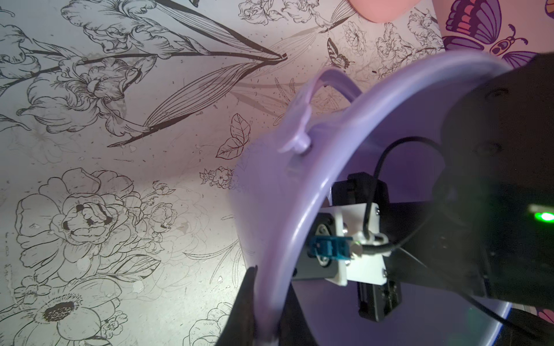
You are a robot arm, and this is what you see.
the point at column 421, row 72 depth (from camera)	6.8 centimetres
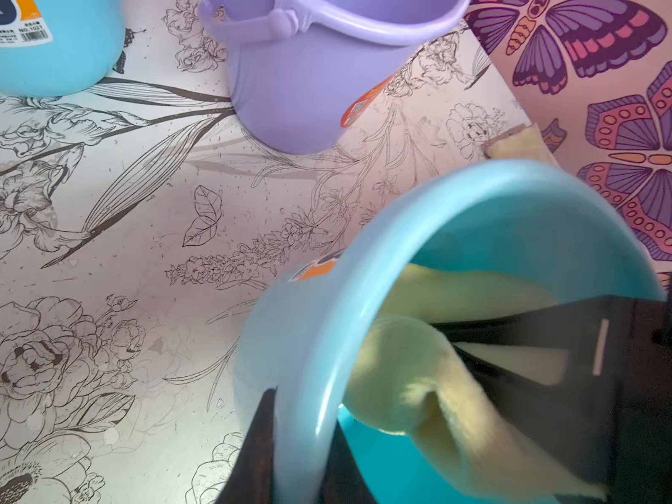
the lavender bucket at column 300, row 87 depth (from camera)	23.3 centimetres
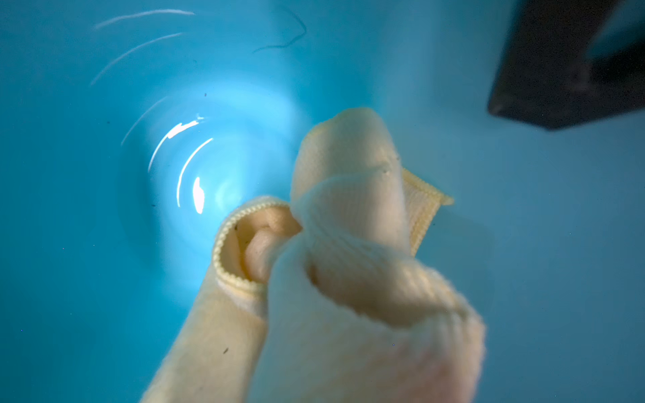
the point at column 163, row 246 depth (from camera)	16.1 centimetres
